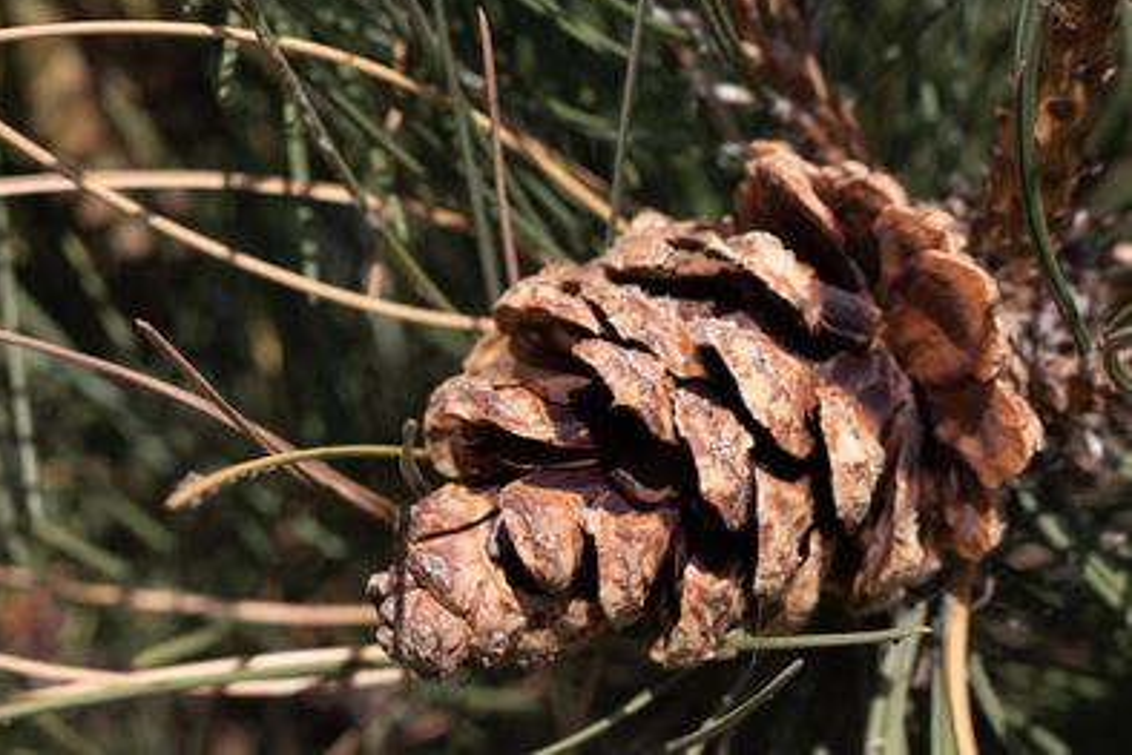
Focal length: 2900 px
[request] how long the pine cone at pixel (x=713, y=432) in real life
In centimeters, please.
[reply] 6.5 centimeters.
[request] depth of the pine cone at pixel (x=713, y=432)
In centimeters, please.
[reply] 26.6 centimeters.
